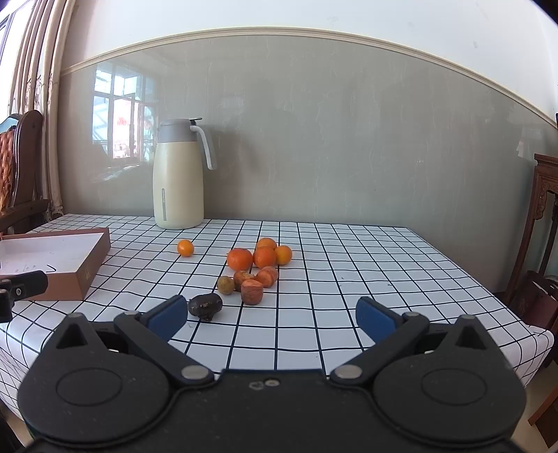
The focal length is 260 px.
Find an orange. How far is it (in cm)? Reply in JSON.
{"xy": [239, 258], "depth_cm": 41.9}
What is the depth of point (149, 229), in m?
0.62
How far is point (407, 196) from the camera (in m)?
0.71
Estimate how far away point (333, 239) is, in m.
0.60
